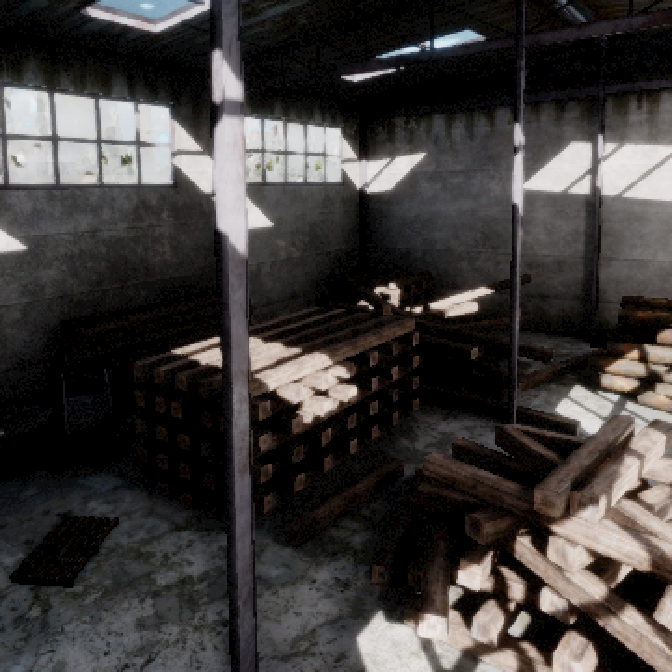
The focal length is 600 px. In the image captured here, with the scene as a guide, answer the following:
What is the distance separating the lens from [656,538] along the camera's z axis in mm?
5719

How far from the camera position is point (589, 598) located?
5917 millimetres

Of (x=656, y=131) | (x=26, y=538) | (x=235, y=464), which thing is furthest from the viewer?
(x=656, y=131)

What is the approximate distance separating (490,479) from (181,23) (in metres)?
10.2

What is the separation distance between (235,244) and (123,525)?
547cm

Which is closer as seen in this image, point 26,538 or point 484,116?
point 26,538

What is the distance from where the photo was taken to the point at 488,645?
6.50 metres

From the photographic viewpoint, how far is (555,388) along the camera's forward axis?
579 inches

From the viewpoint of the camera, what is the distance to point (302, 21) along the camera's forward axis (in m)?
12.0

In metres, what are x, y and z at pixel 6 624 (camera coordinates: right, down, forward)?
(-3.67, 3.11, 6.73)

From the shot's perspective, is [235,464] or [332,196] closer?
[235,464]

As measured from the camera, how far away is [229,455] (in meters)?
5.36

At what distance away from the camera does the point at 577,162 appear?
1803cm

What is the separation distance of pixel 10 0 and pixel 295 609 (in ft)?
33.9

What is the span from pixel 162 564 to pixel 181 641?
1.37 metres

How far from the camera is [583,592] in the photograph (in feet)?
19.5

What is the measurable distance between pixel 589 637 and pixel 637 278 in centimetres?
1396

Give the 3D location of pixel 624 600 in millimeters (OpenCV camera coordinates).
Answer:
(2452, 2218, 5873)

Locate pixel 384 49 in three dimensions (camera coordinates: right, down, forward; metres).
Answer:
(1.22, -7.58, 14.89)

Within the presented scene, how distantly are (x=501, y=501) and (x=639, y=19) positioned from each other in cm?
833

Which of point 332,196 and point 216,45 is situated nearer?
point 216,45

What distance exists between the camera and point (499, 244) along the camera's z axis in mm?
19825

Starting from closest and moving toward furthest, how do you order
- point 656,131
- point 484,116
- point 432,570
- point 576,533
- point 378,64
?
point 576,533
point 432,570
point 378,64
point 656,131
point 484,116
